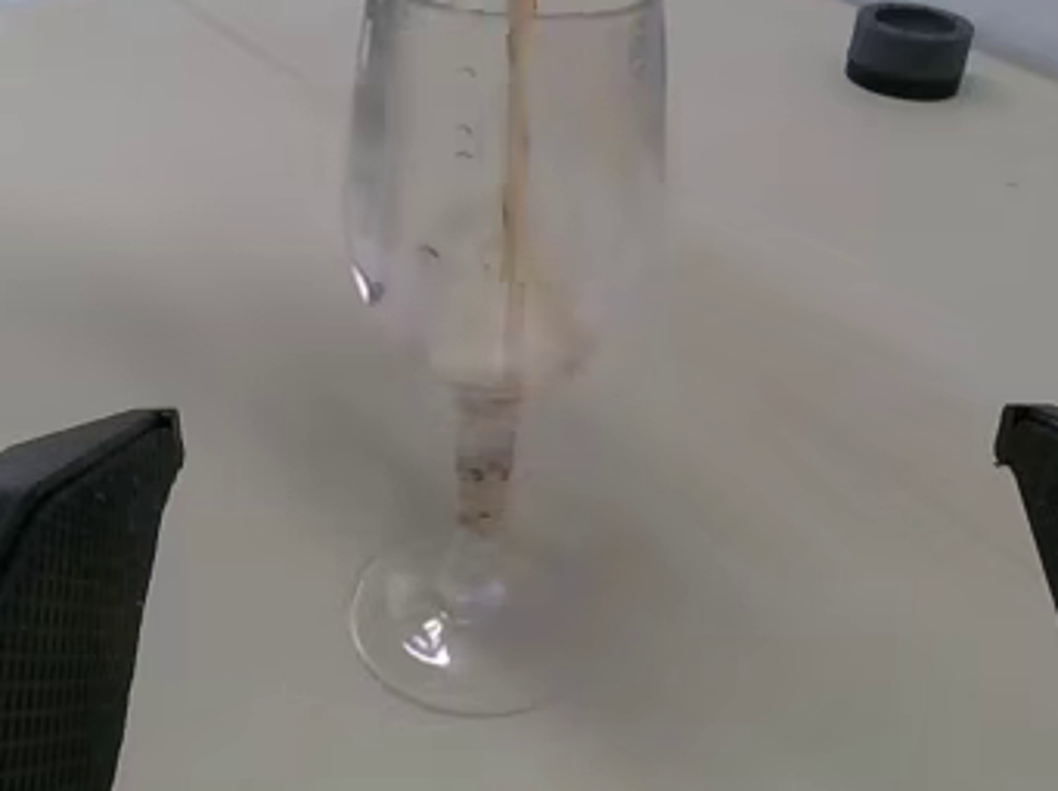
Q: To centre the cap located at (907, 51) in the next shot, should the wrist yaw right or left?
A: right
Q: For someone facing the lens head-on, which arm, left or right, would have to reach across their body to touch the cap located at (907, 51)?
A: right
